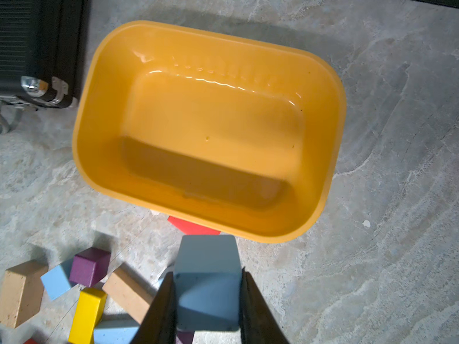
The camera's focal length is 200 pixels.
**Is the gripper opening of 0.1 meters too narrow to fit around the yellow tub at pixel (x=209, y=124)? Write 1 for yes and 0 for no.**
1

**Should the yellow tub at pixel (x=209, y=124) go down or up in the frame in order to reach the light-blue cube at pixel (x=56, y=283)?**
down

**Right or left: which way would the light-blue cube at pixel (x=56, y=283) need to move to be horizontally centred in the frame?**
right

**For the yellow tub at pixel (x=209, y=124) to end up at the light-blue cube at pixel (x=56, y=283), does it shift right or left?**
left

